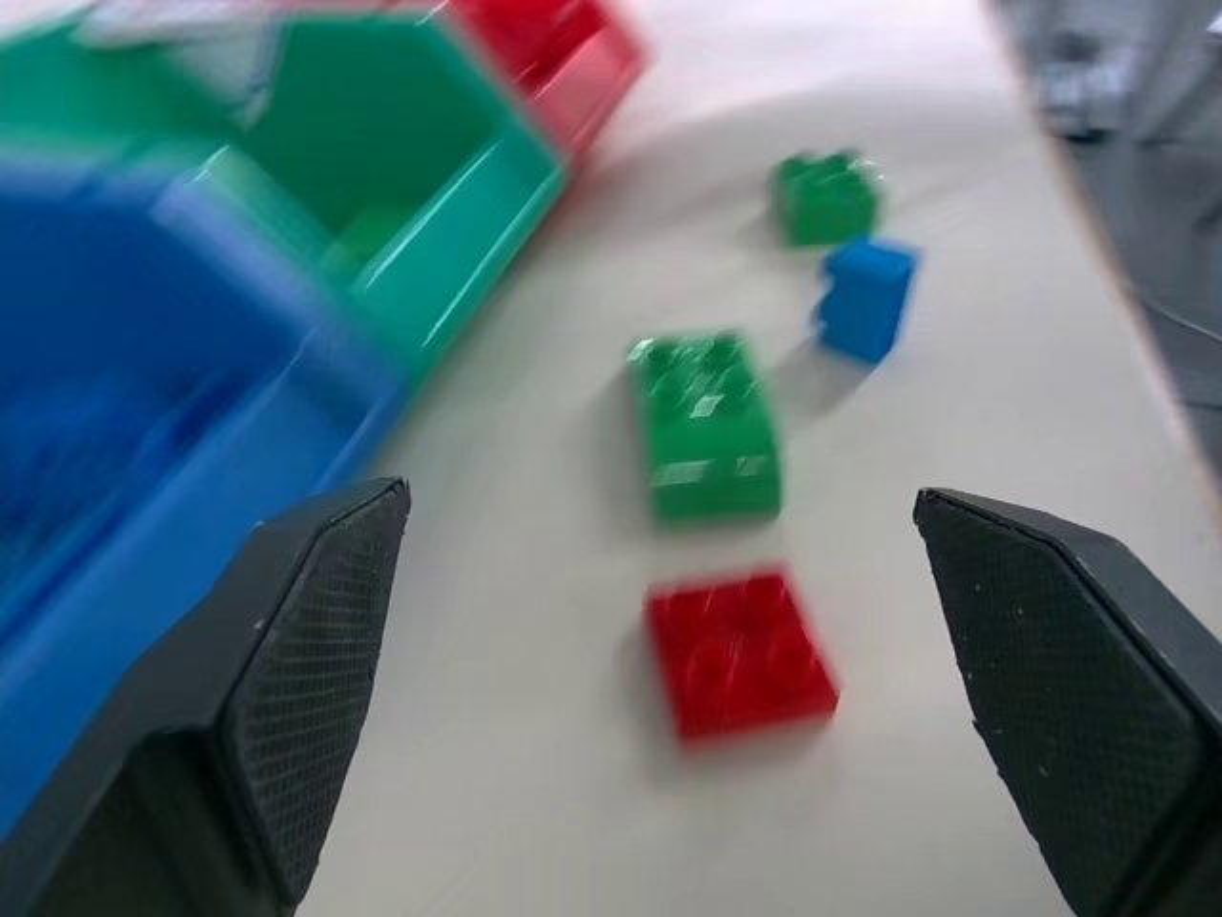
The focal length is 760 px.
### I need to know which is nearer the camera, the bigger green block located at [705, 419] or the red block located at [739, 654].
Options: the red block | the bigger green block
the red block

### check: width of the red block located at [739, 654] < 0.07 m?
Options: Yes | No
Yes

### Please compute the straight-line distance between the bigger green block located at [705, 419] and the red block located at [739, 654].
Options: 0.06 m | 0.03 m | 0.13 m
0.06 m

